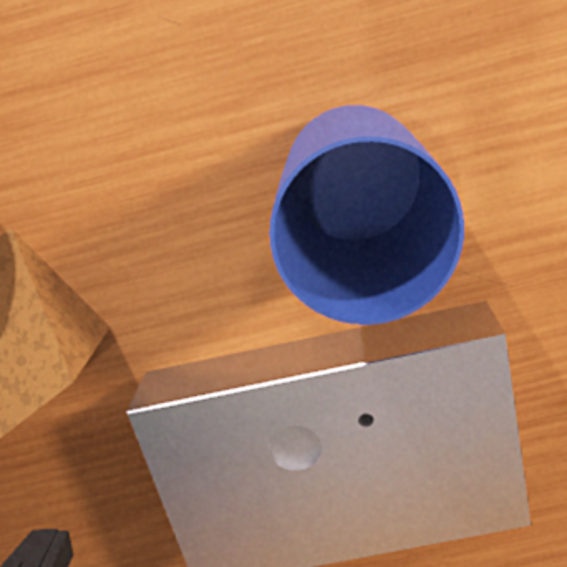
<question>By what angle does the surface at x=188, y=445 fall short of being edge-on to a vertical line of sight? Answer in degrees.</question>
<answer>90</answer>
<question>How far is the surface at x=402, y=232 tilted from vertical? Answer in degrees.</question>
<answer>2</answer>
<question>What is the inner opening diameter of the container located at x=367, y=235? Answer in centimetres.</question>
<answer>5.7</answer>
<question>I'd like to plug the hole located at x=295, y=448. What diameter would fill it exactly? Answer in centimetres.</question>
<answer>2.3</answer>
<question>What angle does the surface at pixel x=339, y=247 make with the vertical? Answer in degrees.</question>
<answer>2</answer>
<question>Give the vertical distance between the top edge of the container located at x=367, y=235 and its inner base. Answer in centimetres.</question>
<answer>8.5</answer>
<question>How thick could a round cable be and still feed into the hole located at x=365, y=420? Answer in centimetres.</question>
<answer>0.7</answer>
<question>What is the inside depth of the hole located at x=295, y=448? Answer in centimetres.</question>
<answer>0.4</answer>
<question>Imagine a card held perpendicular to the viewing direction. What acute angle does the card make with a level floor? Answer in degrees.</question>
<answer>21</answer>
